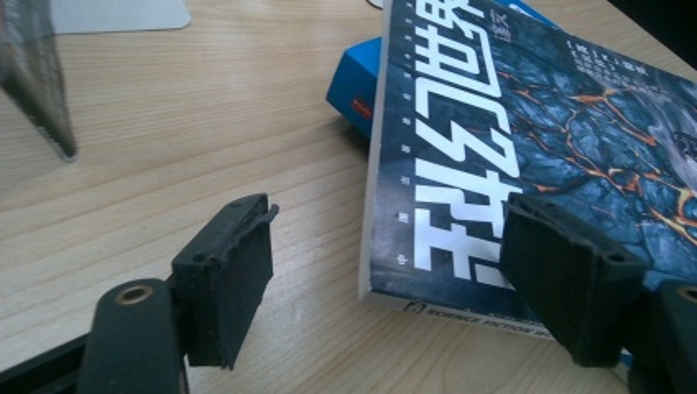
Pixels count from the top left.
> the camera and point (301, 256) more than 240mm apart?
no
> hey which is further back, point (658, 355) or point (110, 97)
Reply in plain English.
It's point (110, 97).
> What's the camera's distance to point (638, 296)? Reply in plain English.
Around 64mm.
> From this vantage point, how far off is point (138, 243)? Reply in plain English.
It's about 129mm away.
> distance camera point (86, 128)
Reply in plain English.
Depth: 146mm.
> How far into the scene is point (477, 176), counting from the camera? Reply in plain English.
120mm.
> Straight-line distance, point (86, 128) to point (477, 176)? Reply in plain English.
Roughly 156mm in a straight line.
